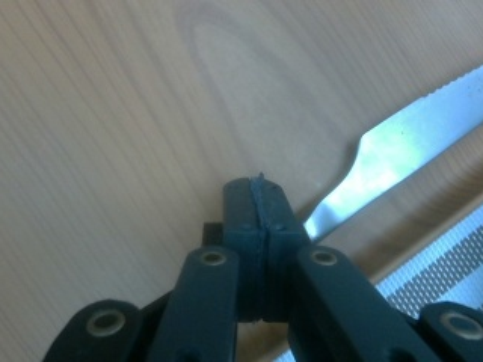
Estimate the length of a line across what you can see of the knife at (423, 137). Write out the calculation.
Real size ≈ 2.0 cm
Edge pixels: (403, 108), (435, 154)
Size in the image = sqrt((435 - 403)^2 + (154 - 108)^2) = 56 px
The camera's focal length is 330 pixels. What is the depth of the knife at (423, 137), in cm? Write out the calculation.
Distance from the camera = focal length * real size / size in the image = 330 * 2.0 / 56 = 11.8 cm
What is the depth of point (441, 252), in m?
0.119
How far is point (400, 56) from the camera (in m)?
0.123
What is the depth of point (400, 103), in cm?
12.1
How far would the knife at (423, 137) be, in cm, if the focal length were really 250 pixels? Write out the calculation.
Distance from the camera = focal length * real size / size in the image = 250 * 2.0 / 56 = 8.9 cm
